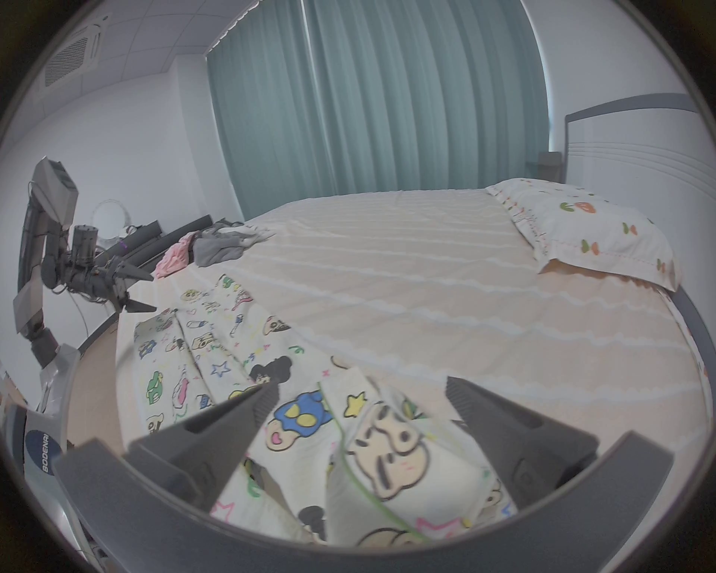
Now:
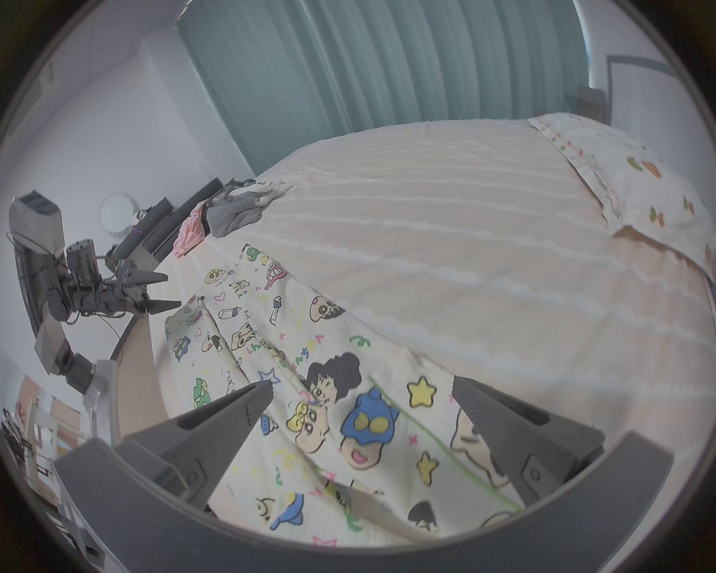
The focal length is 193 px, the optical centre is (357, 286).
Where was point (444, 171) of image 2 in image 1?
[399, 232]
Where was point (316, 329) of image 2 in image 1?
[265, 340]
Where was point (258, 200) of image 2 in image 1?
[242, 241]
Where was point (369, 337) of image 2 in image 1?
[304, 347]
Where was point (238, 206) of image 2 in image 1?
[223, 242]
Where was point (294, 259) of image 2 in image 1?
[261, 290]
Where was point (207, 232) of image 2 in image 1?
[191, 260]
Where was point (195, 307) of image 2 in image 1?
[167, 317]
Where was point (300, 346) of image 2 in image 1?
[249, 351]
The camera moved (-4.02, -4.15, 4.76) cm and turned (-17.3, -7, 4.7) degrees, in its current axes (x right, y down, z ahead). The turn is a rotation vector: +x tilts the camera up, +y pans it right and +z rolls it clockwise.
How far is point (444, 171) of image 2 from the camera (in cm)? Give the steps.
Match in image 1: (399, 232)
Lens distortion: too large to triangulate
Estimated depth ~ 34.9 cm
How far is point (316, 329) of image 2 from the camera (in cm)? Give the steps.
Match in image 1: (265, 340)
Lens distortion: too large to triangulate
Estimated depth ~ 19.8 cm
